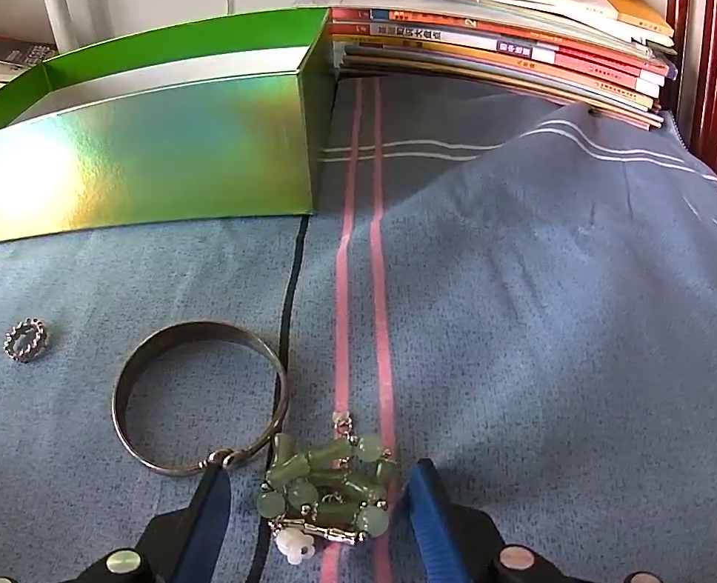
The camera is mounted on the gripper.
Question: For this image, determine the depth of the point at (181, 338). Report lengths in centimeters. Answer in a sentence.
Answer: The distance between the lens and the point at (181, 338) is 16.1cm.

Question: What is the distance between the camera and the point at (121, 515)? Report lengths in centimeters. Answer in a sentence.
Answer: The depth of the point at (121, 515) is 11.2cm.

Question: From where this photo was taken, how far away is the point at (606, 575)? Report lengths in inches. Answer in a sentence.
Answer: The distance from the camera to the point at (606, 575) is 3.9in.

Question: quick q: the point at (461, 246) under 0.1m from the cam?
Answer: No.

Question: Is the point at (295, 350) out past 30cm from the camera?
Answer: No.

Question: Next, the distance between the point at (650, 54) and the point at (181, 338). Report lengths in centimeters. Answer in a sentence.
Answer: As the crow flies, the point at (650, 54) to the point at (181, 338) is 38.9cm.

